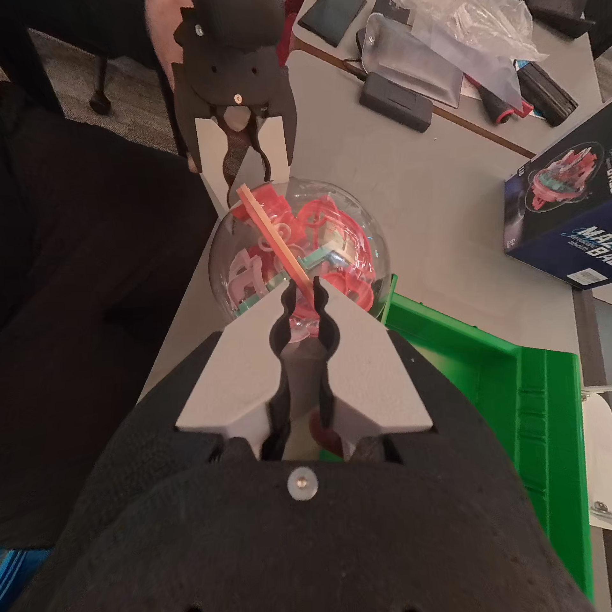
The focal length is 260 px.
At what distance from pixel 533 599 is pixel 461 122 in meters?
0.667

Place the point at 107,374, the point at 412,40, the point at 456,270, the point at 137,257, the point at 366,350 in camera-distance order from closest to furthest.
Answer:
1. the point at 366,350
2. the point at 107,374
3. the point at 137,257
4. the point at 456,270
5. the point at 412,40

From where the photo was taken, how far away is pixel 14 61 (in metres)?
0.309

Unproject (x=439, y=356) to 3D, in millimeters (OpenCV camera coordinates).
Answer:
(175, 67, 338)

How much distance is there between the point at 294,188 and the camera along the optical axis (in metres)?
0.182

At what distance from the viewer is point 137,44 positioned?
257mm

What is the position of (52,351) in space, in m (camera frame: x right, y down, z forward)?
(-0.241, 0.043, 0.244)

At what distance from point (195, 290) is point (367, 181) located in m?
0.301

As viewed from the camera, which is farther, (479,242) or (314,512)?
(479,242)

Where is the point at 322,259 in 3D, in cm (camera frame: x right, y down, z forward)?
(1.0, -2.9, 16.0)

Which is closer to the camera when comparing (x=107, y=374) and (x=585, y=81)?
(x=107, y=374)

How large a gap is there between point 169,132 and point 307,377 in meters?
1.321

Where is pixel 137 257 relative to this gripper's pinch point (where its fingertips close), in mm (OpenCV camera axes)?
(-192, -40, 139)

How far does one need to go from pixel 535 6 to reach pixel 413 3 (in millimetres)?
494

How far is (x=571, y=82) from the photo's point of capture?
646mm

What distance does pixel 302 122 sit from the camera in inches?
15.67

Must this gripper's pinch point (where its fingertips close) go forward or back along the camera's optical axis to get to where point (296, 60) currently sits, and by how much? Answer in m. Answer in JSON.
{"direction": "forward", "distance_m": 0.282}

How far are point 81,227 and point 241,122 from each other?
203 millimetres

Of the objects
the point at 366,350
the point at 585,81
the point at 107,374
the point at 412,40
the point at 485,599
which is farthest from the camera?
the point at 585,81

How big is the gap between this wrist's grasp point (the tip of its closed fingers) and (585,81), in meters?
1.056

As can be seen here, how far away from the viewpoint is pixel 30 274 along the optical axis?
0.817 feet

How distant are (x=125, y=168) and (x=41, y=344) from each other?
8.35 inches

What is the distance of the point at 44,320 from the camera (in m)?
0.247

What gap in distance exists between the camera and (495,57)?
19.25 inches

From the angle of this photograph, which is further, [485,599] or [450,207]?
[450,207]

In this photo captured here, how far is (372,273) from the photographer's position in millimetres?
181

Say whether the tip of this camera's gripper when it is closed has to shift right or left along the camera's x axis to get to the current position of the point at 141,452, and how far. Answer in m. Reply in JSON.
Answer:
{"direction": "left", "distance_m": 0.038}
